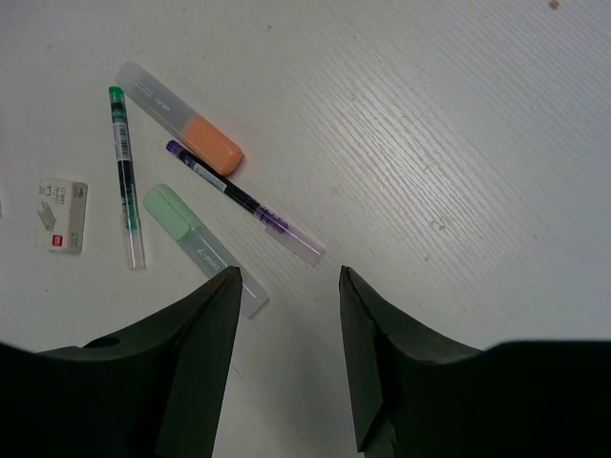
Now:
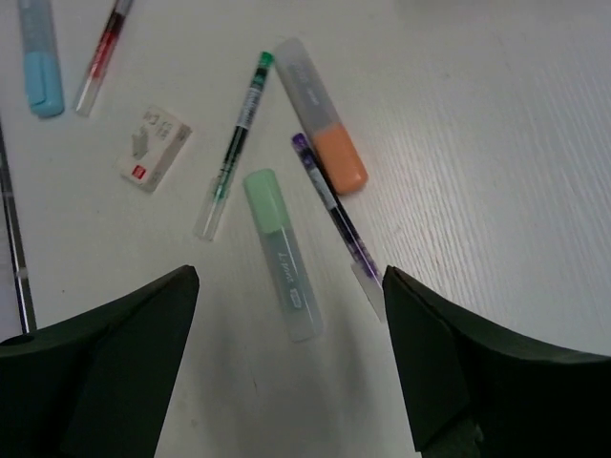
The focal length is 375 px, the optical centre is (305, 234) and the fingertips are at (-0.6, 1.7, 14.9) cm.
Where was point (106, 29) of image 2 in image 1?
out of view
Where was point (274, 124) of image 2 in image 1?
[149, 144]
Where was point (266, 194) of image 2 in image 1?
[165, 206]
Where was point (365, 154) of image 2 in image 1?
[232, 130]
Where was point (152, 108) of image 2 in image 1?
[42, 181]
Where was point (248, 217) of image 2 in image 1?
[164, 232]
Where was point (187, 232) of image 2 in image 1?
[123, 270]
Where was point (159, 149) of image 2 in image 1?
[64, 213]
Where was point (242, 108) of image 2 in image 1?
[115, 144]
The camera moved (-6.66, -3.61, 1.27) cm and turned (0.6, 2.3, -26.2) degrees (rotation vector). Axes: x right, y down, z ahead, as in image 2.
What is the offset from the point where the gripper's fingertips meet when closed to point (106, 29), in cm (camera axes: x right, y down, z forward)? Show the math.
In image 1: out of view, so can't triangulate
Estimated depth ≈ 28.8 cm
Right of the camera ≈ -15.5 cm
Down from the camera ≈ -16.0 cm
From the fingertips = (right, down, depth) - fingertips = (-15.5, -16.0, 28.8) - (-0.6, 1.7, 14.9) = (-14.9, -17.7, 13.9) cm
Between the fingers? no
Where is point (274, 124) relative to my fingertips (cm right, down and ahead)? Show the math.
In image 1: (149, 144)
Lens distortion: small
With the camera's turn undone = (149, 144) rotated by (-0.6, -2.3, 26.2) degrees = (188, 83)
Disparity in x = 188 - 274 = -86 px
Pixels from centre = 188 - 305 = -117 px
Depth = (focal length · move right - pixels from centre · move ahead) / disparity = (375 · (-6.66) - (-117) · 1.27) / (-86) = (-2497.5 - (-148.59)) / (-86) = -2348.91 / (-86) = 27.3 cm
Right of the camera = (x - centre x) · depth / focal length = (274 - 305) · 27.3 / 375 = -2.3 cm
Down from the camera = (y - centre y) · depth / focal length = (124 - 234) · 27.3 / 375 = -8.0 cm
From the fingertips = (right, down, depth) - fingertips = (-2.3, -8.0, 27.3) - (-0.6, 1.7, 14.9) = (-1.7, -9.7, 12.4) cm
Between the fingers? no
